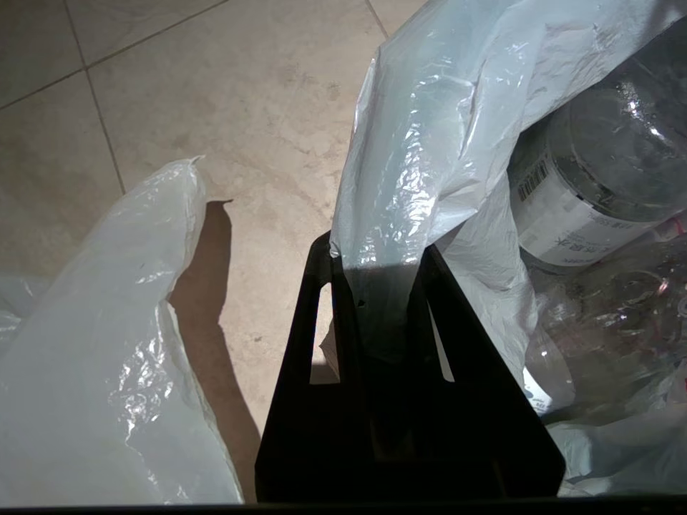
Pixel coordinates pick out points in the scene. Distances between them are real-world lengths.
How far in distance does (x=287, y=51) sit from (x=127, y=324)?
1.237 ft

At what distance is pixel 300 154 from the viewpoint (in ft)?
1.685

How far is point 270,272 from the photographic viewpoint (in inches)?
17.93

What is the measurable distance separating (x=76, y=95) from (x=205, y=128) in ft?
0.575

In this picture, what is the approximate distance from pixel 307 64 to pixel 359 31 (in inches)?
2.76

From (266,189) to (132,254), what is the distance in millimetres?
188

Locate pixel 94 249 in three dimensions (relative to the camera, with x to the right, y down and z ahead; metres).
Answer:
(-0.187, -0.006, 0.344)

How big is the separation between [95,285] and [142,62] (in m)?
0.353

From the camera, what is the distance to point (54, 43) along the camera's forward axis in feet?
1.876

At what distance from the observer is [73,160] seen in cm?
55.5

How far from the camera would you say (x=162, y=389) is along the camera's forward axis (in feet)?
0.926

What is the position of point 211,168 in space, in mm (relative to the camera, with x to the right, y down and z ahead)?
(-148, -100, 520)

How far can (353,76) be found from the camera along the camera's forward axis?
52.1 centimetres

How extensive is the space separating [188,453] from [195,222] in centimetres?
17.1

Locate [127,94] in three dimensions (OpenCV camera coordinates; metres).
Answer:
(-0.263, -0.199, 0.561)

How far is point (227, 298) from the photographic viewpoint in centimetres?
45.2

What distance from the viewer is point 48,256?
1.728 feet

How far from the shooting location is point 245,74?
1.795 feet

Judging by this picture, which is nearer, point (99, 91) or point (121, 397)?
point (121, 397)

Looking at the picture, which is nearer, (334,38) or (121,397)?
(121,397)
